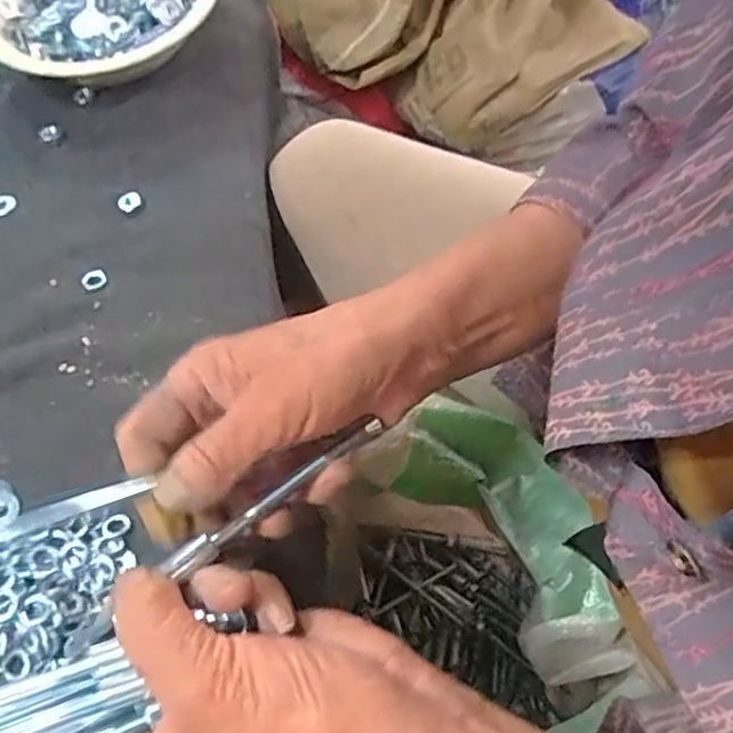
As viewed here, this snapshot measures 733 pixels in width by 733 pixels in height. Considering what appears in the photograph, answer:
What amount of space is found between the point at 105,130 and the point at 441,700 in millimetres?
442

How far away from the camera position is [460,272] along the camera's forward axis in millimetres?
312

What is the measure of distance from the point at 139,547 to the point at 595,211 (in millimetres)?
268

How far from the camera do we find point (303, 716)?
221mm

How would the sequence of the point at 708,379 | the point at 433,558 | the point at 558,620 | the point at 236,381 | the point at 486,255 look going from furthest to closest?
1. the point at 433,558
2. the point at 558,620
3. the point at 486,255
4. the point at 236,381
5. the point at 708,379

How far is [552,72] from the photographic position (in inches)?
28.98

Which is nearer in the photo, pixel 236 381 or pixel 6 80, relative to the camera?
pixel 236 381

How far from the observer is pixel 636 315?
0.918 feet

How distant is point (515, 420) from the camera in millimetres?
463

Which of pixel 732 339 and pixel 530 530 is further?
pixel 530 530

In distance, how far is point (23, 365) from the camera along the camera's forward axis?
40.9cm

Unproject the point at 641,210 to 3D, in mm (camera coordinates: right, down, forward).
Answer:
(105, -59, 282)

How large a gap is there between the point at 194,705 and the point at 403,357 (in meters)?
0.144

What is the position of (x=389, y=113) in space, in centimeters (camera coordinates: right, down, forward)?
(2.6, -27.1, 80.3)

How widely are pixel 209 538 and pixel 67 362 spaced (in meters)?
0.182

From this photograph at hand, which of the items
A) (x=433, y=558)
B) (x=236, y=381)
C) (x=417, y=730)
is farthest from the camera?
(x=433, y=558)

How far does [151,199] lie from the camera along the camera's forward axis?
479mm

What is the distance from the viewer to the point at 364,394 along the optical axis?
0.933 feet

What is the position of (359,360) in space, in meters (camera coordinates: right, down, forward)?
(-0.003, -0.002, 0.279)

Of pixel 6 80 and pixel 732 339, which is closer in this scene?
pixel 732 339

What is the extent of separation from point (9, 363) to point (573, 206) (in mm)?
308

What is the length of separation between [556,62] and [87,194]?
49.0cm

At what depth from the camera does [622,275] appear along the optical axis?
293 mm
